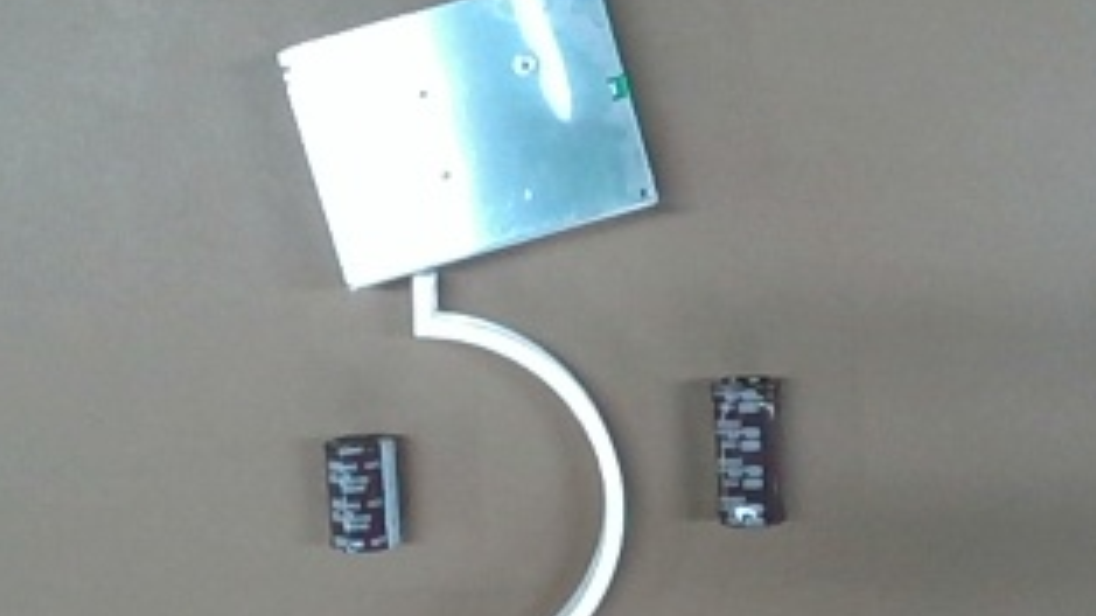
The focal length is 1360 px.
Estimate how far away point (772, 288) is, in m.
0.59
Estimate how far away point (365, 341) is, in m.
0.59
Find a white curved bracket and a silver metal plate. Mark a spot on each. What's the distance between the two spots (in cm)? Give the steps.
White curved bracket: pixel (449, 327), depth: about 56.4 cm
Silver metal plate: pixel (470, 124), depth: about 53.9 cm
Gap across the image: about 8.1 cm
Depth gap = 56.4 - 53.9 = 2.5 cm
Total distance = sqrt(gap across the image^2 + depth gap^2) = sqrt(8.1^2 + 2.5^2) = 8.5 cm
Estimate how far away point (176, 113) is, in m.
0.57
